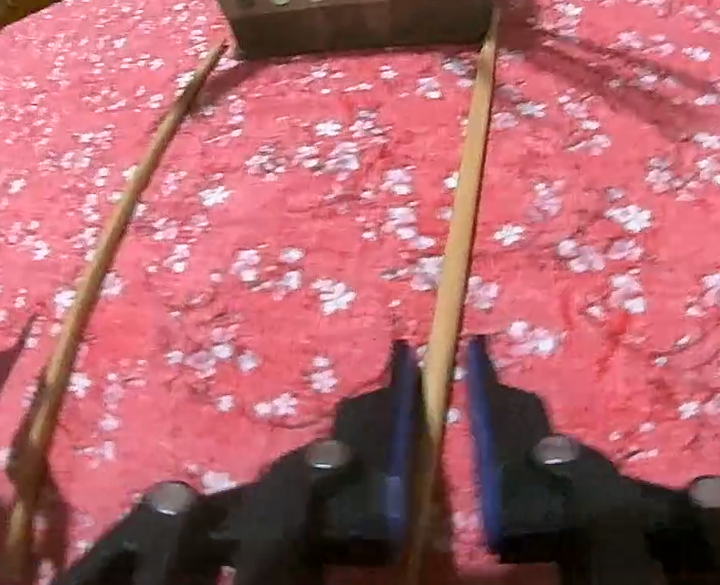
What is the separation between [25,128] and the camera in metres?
0.27

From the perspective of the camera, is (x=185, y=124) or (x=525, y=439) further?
(x=185, y=124)

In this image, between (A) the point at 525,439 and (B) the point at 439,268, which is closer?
(A) the point at 525,439

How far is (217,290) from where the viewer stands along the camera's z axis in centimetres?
16.4

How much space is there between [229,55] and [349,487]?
242mm

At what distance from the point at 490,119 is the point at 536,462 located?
5.41 inches

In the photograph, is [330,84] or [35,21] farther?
[35,21]

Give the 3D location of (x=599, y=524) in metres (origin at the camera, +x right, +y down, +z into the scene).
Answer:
(0.033, 0.035, 0.062)

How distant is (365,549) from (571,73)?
0.625ft

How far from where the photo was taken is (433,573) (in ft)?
0.35

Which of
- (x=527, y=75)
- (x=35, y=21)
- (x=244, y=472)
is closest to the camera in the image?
(x=244, y=472)

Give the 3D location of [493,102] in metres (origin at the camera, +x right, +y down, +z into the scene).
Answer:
(0.050, -0.073, 0.181)

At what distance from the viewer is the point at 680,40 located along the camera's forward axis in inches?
7.15

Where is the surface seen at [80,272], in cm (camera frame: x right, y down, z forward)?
(-11.4, -0.5, 18.6)

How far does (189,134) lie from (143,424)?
0.432 ft

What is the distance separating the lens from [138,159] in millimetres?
214

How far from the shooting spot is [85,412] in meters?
0.15

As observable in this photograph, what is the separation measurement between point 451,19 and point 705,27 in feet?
0.43

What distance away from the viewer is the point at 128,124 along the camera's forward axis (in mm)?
234

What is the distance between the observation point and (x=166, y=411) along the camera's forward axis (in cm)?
14.5

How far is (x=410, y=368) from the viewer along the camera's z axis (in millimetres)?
111

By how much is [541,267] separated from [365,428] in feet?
0.25

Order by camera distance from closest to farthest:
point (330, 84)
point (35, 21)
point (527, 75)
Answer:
point (527, 75) → point (330, 84) → point (35, 21)
